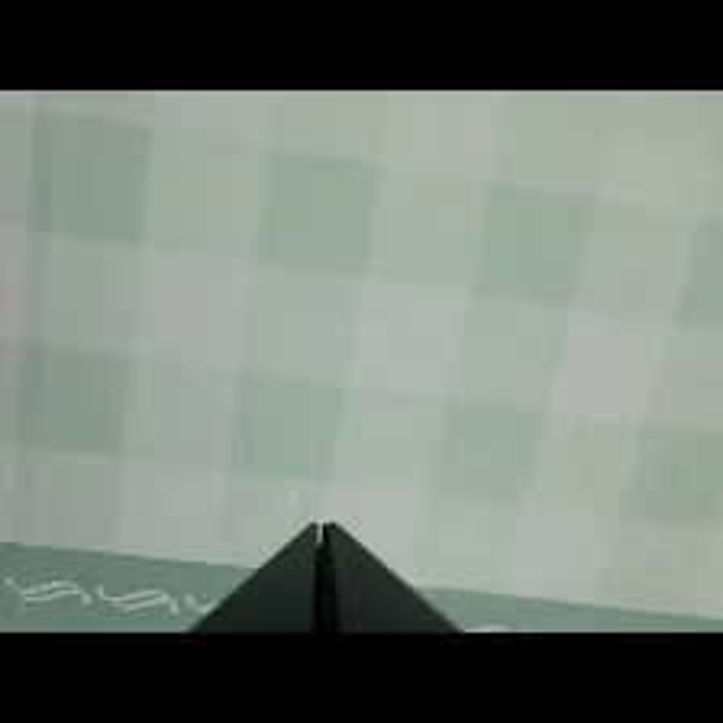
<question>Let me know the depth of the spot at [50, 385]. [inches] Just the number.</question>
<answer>11.3</answer>
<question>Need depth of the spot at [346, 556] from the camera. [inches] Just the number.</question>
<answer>6.7</answer>
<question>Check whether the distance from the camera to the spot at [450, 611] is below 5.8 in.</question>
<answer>No</answer>
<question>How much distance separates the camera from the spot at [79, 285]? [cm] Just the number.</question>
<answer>27.9</answer>
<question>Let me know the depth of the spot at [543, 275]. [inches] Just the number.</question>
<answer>11.5</answer>
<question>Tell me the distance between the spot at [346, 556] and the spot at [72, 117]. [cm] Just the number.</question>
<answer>18.9</answer>
